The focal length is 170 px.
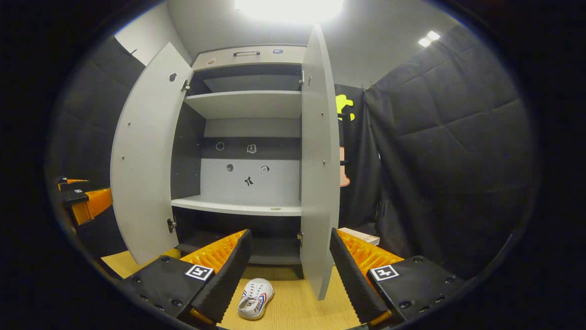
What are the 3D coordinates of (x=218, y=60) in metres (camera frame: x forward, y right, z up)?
(0.481, -0.310, 0.496)

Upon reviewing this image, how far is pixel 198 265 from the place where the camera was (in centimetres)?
6.6

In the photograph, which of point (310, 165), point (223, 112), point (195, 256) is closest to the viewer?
point (195, 256)

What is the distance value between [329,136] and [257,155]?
572 mm

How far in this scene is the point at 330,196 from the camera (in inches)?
8.43

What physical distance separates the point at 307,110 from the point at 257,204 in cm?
54.1

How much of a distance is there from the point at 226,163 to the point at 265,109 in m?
0.346

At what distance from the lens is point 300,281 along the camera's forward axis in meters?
0.430

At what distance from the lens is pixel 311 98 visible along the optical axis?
35.4 cm

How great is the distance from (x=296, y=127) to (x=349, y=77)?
96.6cm

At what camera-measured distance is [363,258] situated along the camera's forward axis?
3.41 inches

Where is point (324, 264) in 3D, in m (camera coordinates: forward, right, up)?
(0.201, 0.050, -0.177)

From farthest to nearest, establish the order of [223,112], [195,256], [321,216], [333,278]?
[223,112] > [333,278] > [321,216] > [195,256]

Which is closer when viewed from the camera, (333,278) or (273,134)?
(333,278)

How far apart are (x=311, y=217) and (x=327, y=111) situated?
0.784 feet

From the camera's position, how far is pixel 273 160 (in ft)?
2.484

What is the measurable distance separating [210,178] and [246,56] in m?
0.655

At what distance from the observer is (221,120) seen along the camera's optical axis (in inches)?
29.25

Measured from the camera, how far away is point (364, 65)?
116.9 cm

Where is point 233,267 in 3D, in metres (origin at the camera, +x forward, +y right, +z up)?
(0.085, -0.042, -0.081)

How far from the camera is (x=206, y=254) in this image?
8.7 cm

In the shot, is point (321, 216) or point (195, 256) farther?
point (321, 216)
